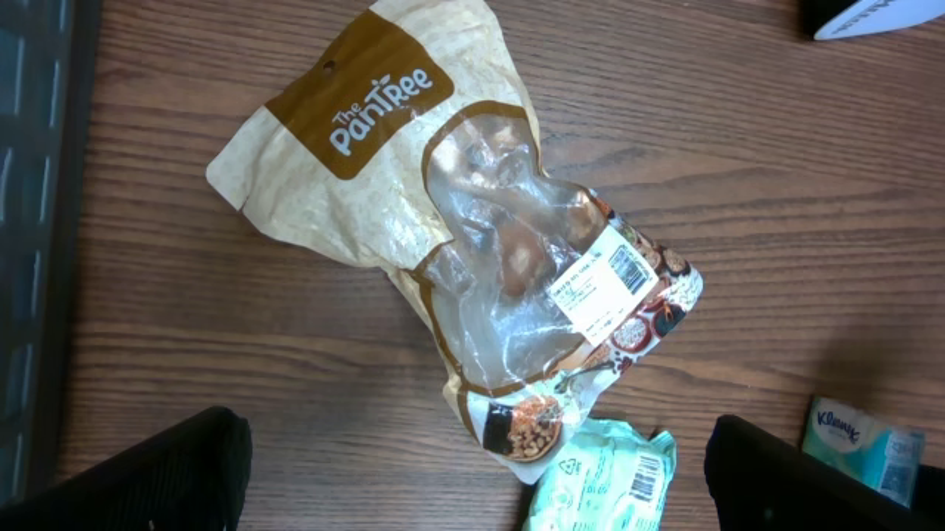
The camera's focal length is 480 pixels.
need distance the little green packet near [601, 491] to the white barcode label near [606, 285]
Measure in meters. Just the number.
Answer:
0.115
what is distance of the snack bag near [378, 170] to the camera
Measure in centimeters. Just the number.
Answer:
19.9
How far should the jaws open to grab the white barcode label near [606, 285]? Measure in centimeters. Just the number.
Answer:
4.7
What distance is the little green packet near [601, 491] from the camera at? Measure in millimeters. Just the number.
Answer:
257
